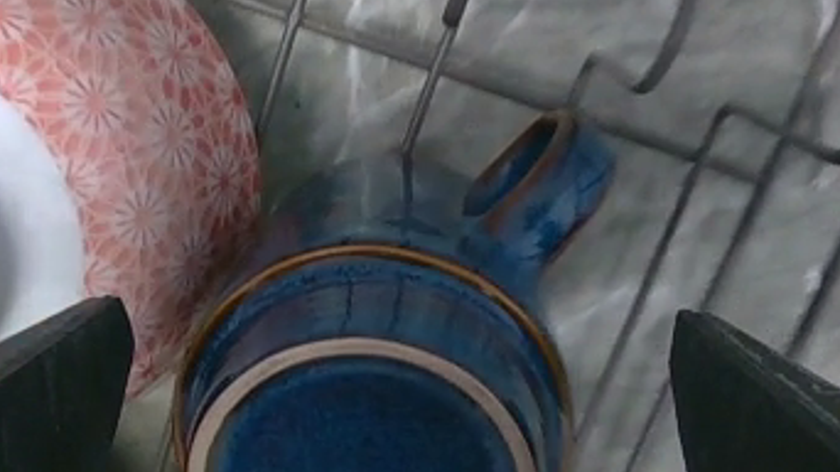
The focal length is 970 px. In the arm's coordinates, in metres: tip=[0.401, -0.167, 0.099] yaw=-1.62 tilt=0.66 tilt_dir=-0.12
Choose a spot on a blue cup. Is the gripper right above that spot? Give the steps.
Blue cup: at (372, 409)
Spot straight below the gripper: (398, 327)
Gap right in the image ~ -0.004 m
Gap up in the image ~ -0.005 m
Image right, in the arm's axes = (cos(yaw), sin(yaw)) = (cos(-1.62), sin(-1.62)) = (-0.049, -0.999)
Image up, in the arm's axes = (-sin(yaw), cos(yaw)) = (0.999, -0.049)
Move = gap right * image right + gap up * image up = -0.004 * (-0.049, -0.999) + (-0.005) * (0.999, -0.049) = (-0.005, 0.004) m
Target = tip + move = (0.401, -0.167) + (-0.005, 0.004) = (0.396, -0.163) m
Length of the move = sqrt((-0.005)**2 + 0.004**2) = 0.006 m
Lined up (within 0.02 m)? 0.006 < 0.02, so yes
